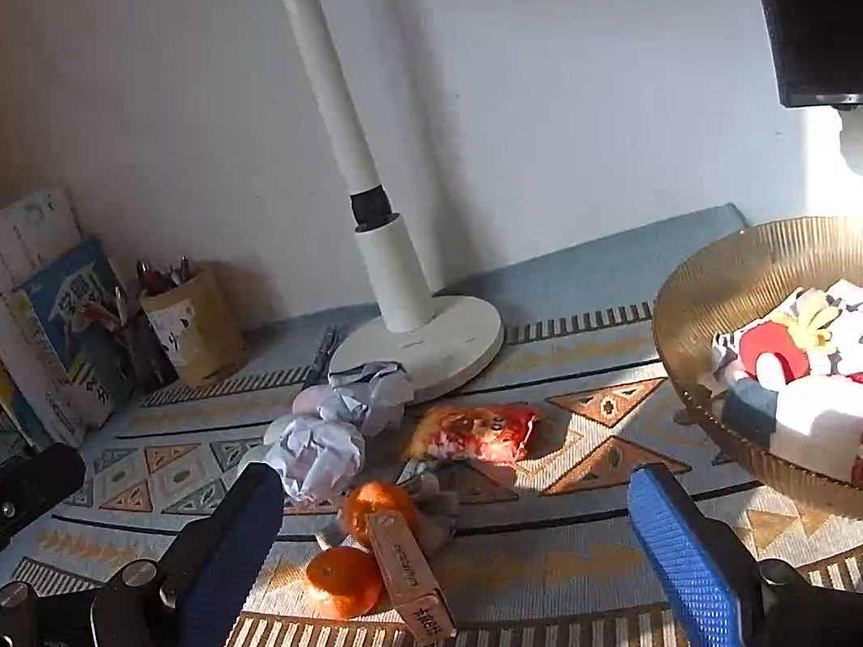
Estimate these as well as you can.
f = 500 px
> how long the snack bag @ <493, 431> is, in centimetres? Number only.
8
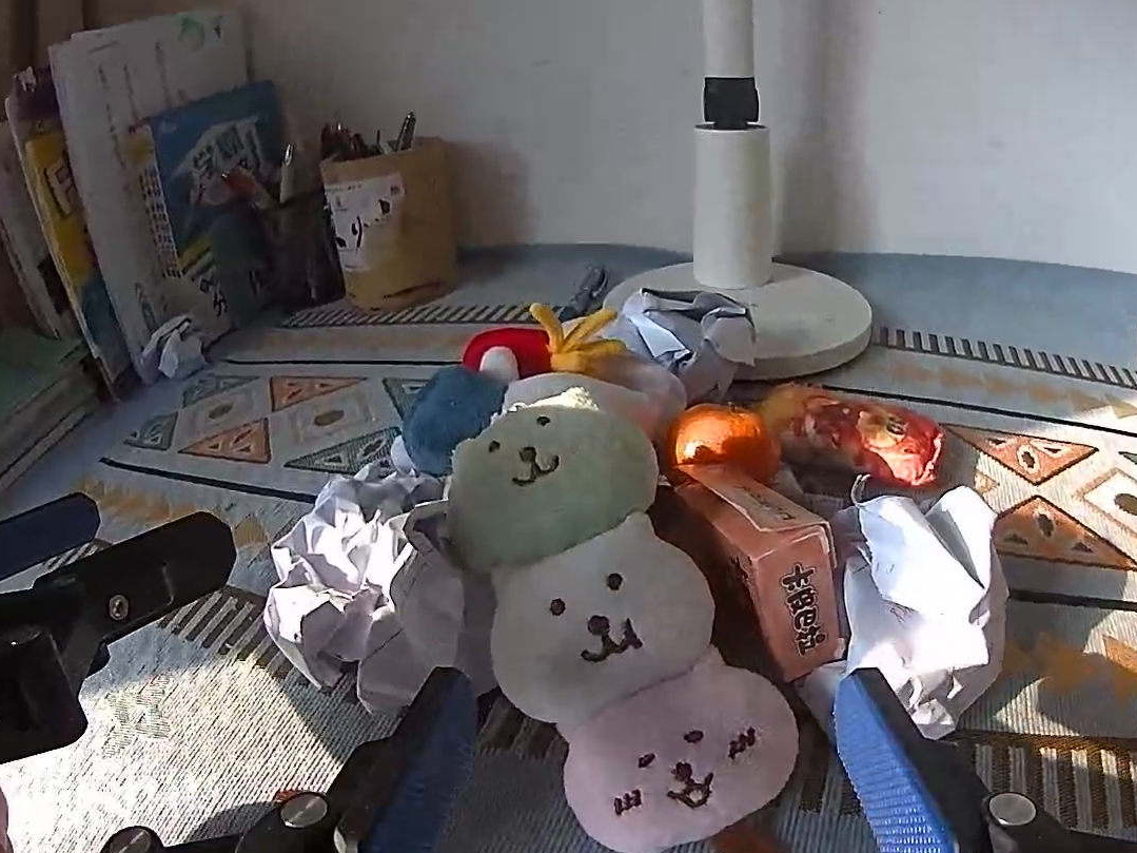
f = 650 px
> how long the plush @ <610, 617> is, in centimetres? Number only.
5
